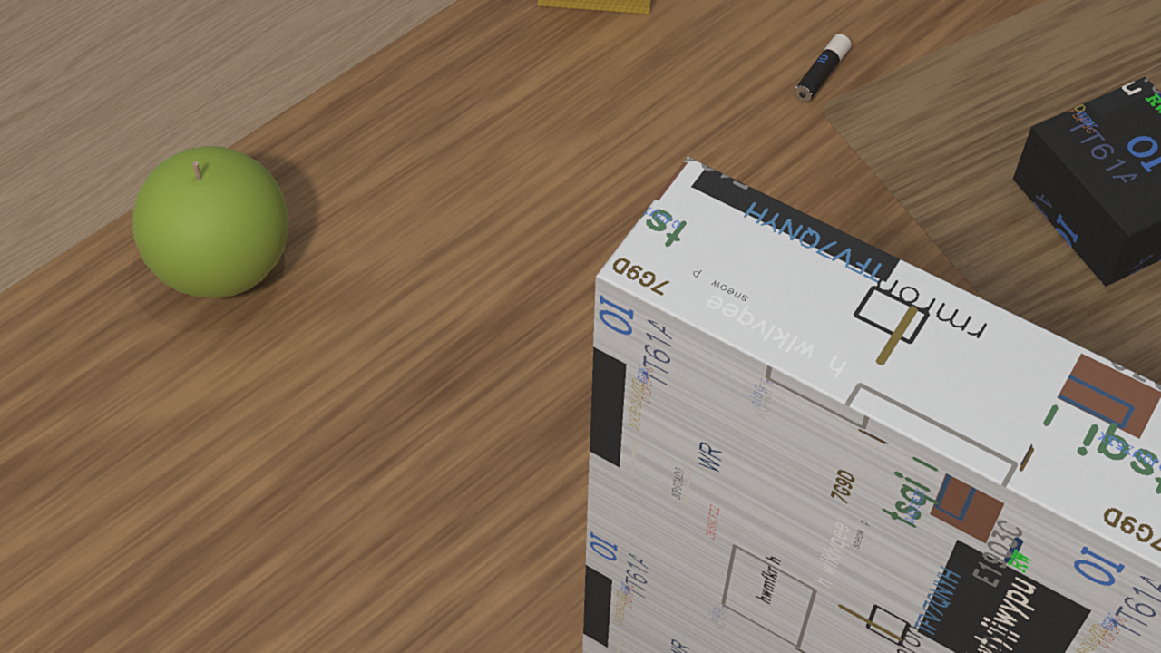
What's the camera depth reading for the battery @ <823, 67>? 88.5 centimetres.
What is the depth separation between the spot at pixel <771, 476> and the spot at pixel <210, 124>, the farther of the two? 121.2 centimetres.
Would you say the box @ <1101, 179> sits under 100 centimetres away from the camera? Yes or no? Yes.
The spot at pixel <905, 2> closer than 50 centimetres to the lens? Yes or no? No.
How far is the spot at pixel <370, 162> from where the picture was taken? 85.8 centimetres.
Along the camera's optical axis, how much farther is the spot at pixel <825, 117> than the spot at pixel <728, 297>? 40.6 centimetres.
